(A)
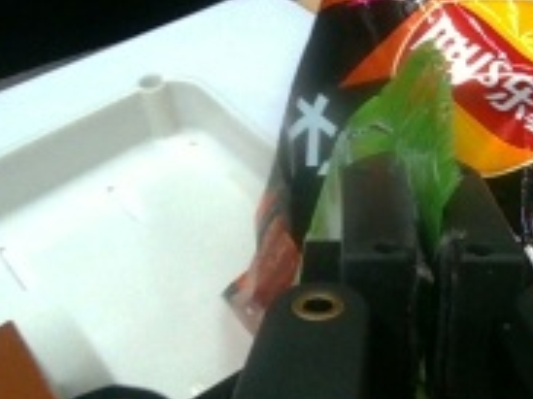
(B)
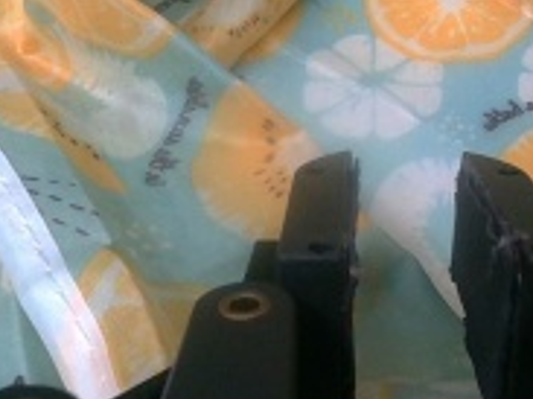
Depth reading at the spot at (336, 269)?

Depth: 7.7 centimeters.

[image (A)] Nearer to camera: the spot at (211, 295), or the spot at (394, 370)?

It looks like the spot at (394, 370) is nearer.

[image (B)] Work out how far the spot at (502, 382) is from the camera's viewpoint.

That's 7.7 centimeters.

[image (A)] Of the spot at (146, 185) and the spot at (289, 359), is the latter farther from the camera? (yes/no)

no

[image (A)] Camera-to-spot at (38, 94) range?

Depth: 43.2 centimeters.

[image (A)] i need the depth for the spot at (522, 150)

Roughly 16.9 centimeters from the viewpoint.

